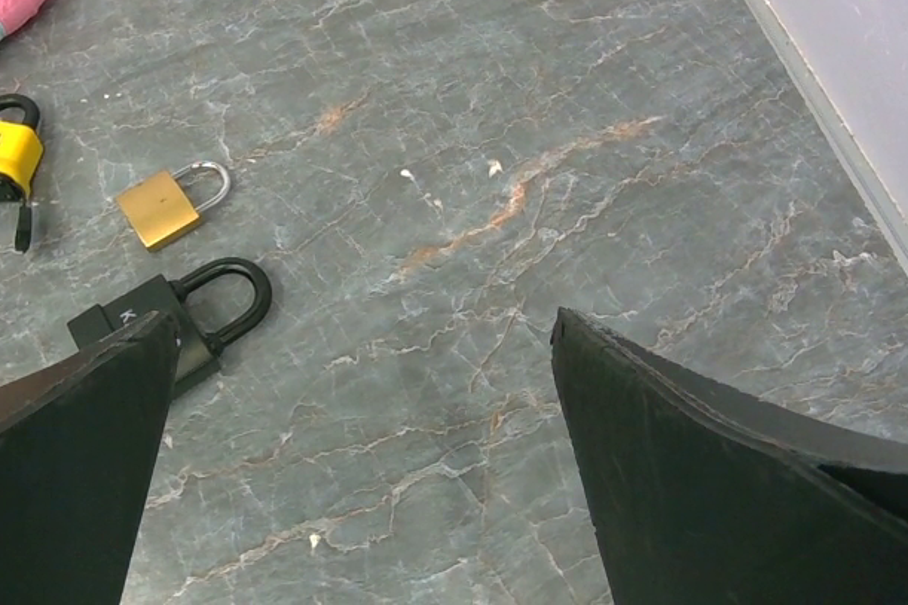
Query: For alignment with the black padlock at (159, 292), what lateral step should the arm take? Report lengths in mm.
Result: left by 96
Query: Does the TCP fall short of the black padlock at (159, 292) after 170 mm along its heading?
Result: Nope
